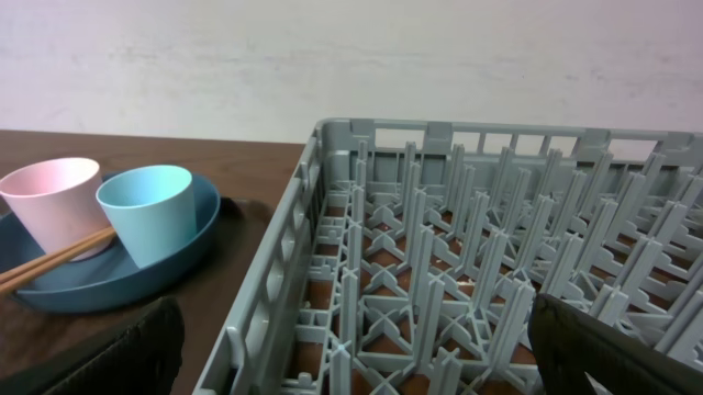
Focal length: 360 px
In camera coordinates, the spot at pixel [20, 136] has a depth of 0.64m.
The distance between the lens and the spot at pixel [458, 346] is 0.27m.
The estimated distance from the spot at pixel [458, 346] to the spot at pixel [216, 289] is 0.21m.
